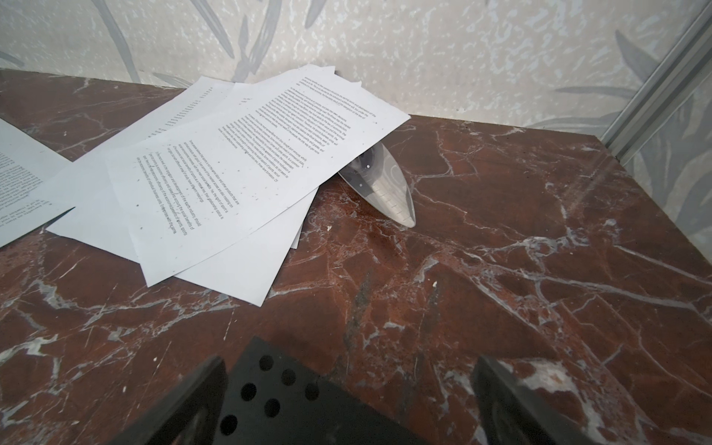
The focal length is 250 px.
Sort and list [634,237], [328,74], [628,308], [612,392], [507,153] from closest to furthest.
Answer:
[612,392] → [628,308] → [634,237] → [507,153] → [328,74]

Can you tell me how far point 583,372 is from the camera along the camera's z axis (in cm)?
16.2

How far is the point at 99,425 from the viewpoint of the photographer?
0.443 feet

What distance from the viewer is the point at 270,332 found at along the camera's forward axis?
17.0 centimetres

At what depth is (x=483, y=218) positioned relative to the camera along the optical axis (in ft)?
0.813

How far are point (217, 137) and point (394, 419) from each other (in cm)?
33.7

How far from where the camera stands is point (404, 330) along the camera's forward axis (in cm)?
17.5

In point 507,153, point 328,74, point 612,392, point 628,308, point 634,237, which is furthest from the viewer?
point 328,74

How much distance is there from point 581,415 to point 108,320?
304 mm

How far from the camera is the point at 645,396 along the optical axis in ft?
0.507

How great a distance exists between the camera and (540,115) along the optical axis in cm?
38.0

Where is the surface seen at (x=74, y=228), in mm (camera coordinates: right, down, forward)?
(-239, 3, 221)

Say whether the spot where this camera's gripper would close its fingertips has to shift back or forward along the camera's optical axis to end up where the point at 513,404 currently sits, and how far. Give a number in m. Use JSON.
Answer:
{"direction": "back", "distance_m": 0.022}

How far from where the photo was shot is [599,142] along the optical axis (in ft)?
1.145

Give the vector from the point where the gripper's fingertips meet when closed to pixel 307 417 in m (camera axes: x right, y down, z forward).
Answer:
(-0.019, 0.044, 0.038)

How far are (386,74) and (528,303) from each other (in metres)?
0.342

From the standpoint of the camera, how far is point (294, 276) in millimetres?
199

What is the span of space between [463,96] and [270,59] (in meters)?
0.307

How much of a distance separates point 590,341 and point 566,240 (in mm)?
93

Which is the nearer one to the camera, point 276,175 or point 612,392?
point 612,392

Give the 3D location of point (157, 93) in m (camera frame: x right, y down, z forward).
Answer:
(-0.306, -0.198, 0.407)

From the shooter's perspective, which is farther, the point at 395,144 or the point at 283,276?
the point at 395,144

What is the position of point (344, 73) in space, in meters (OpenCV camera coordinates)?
(-0.004, -0.222, 0.395)

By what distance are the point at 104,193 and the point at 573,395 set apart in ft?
1.354

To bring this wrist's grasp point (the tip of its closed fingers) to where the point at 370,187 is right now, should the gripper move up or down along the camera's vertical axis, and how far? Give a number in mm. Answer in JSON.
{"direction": "up", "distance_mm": 85}

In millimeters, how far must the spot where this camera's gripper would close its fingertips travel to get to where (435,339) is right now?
102
